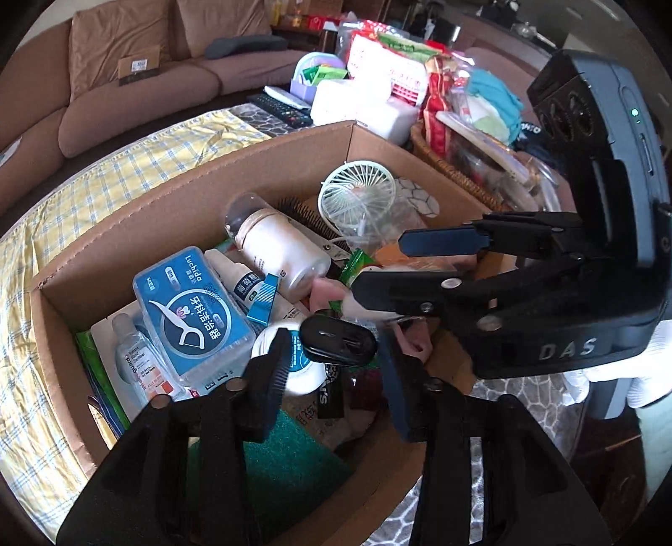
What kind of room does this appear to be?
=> It looks like a living room with a brown sofa.
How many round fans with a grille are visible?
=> One
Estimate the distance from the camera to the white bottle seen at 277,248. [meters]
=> 0.189
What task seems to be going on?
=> Picking up a small black object with a gripper
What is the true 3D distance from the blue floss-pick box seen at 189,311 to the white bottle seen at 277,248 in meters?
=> 0.079
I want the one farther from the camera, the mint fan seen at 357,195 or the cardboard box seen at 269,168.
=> mint fan
